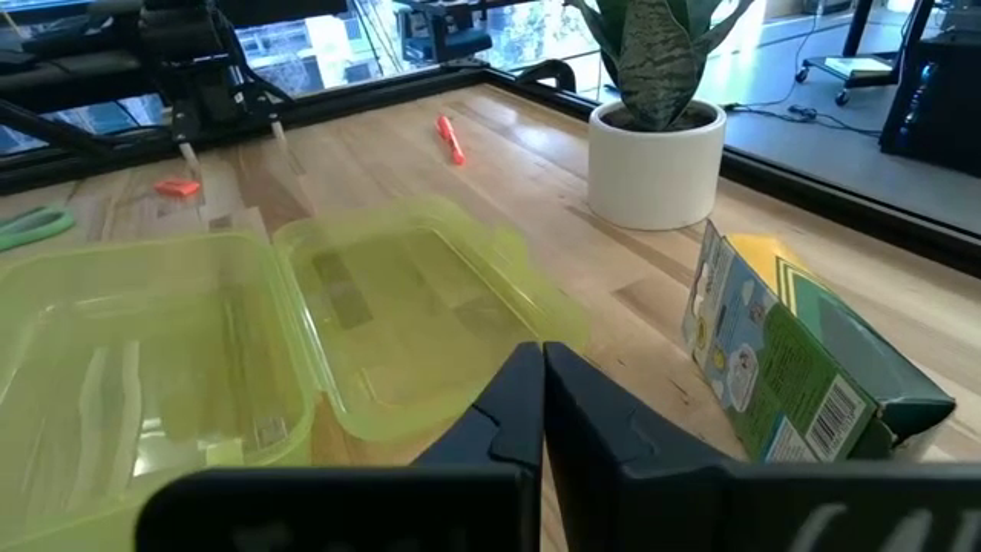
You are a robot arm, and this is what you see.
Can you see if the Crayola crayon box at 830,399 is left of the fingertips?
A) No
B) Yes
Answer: A)
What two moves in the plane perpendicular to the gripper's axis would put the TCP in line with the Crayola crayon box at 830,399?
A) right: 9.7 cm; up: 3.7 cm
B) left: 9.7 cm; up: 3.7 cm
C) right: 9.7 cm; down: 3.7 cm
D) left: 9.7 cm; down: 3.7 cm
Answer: C)
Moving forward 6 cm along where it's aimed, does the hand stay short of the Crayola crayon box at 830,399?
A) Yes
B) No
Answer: B)
